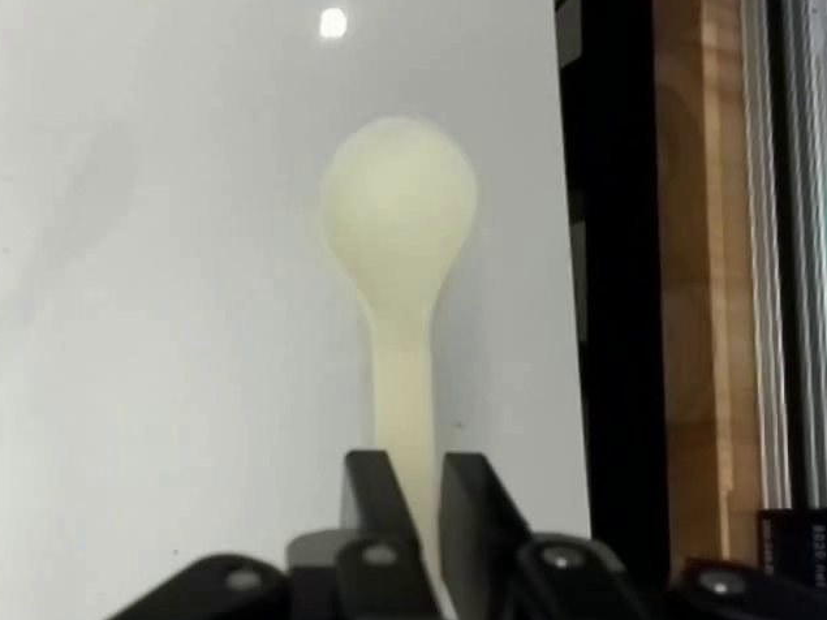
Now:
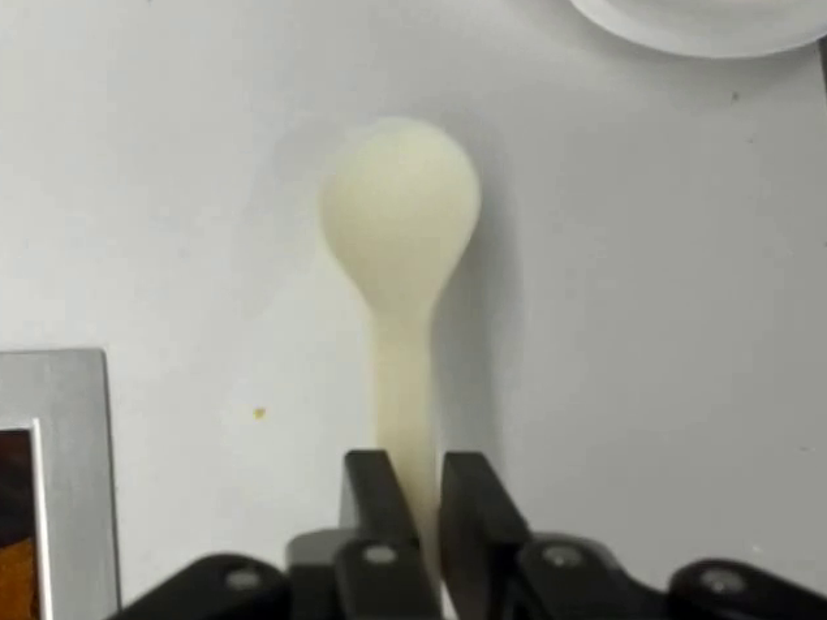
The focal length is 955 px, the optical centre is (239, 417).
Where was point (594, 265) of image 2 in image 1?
out of view
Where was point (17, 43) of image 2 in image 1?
out of view
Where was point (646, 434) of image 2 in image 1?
[401, 60]
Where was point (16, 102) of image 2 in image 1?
out of view
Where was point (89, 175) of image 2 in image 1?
out of view
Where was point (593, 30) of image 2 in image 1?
out of view
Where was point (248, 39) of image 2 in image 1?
out of view
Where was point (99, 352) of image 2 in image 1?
out of view
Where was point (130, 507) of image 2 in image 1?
out of view
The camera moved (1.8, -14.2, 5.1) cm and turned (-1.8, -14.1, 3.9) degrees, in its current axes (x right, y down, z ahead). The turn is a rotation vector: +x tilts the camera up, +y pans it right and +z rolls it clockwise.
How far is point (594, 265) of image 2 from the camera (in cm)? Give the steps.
Same point in image 1: out of view, so can't triangulate
Depth ≈ 25.1 cm
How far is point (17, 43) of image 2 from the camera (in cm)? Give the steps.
Same point in image 1: out of view, so can't triangulate
Depth ≈ 24.1 cm
